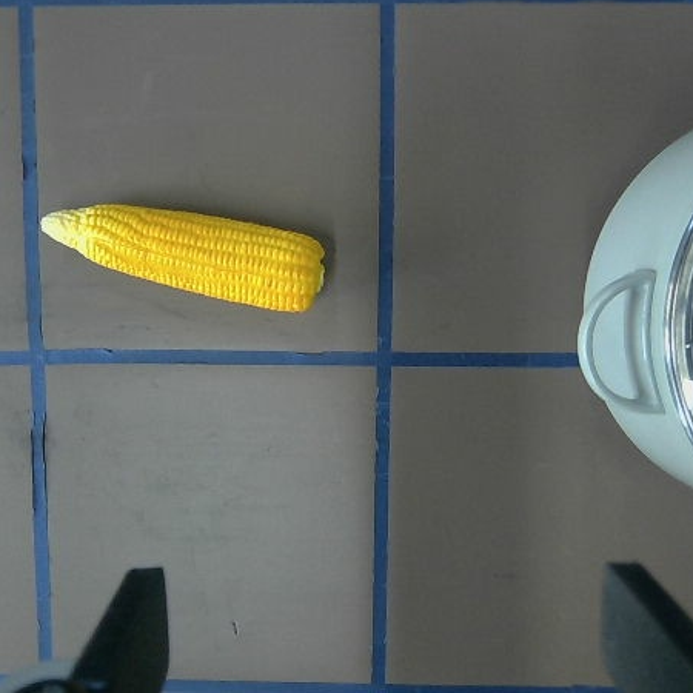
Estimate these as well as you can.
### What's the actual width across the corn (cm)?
4.7 cm

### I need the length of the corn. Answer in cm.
18.4 cm

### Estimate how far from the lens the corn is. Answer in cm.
43.5 cm

